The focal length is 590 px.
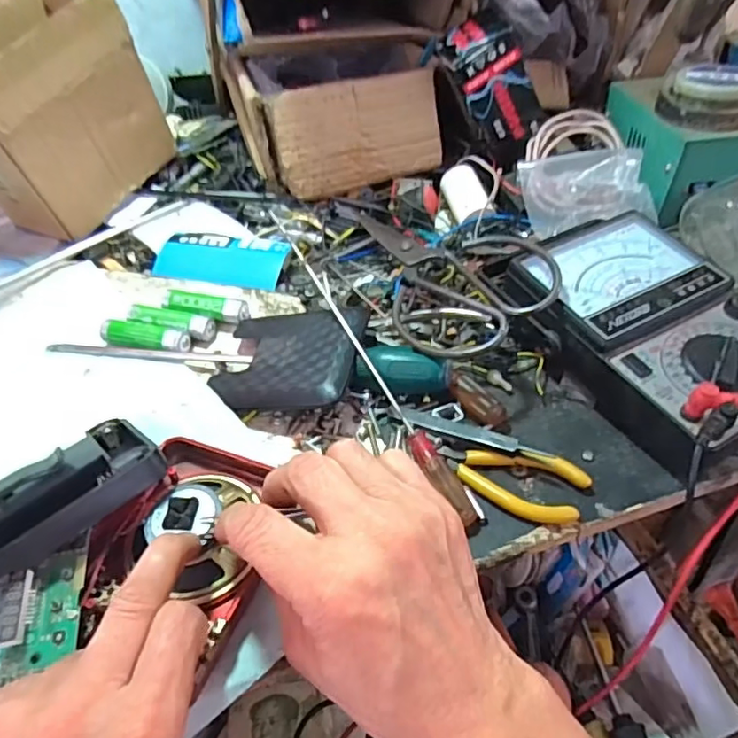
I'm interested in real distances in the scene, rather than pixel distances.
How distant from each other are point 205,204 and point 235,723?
410 mm

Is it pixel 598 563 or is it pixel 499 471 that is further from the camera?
pixel 598 563

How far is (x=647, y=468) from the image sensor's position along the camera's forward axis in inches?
13.14

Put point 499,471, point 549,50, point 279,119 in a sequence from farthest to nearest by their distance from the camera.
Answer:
1. point 549,50
2. point 279,119
3. point 499,471

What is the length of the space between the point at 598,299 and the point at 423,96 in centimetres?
24.5

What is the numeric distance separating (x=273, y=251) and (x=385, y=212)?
0.099 m

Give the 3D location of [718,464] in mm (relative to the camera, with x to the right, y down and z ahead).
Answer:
(194, 53, 327)

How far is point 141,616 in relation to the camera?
22.9 cm

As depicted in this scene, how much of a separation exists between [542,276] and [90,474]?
287 millimetres

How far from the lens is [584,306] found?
1.172 ft

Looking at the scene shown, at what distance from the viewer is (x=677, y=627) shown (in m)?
0.365

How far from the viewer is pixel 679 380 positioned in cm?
32.5

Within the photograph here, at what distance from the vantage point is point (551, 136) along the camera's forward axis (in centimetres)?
48.6

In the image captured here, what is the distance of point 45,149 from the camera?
45.7 centimetres

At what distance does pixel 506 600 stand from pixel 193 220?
406mm

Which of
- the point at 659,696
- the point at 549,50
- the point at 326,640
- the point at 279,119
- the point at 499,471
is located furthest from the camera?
the point at 549,50

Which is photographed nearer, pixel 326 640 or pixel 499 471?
pixel 326 640

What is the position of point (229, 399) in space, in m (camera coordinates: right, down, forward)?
(-0.086, 0.019, 0.365)

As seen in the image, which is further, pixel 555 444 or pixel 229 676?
pixel 555 444

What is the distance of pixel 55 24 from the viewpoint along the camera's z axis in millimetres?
434

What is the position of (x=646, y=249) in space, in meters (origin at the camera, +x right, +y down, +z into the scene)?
(0.184, -0.079, 0.392)

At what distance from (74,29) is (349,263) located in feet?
0.886

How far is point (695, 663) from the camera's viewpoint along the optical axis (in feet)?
1.152
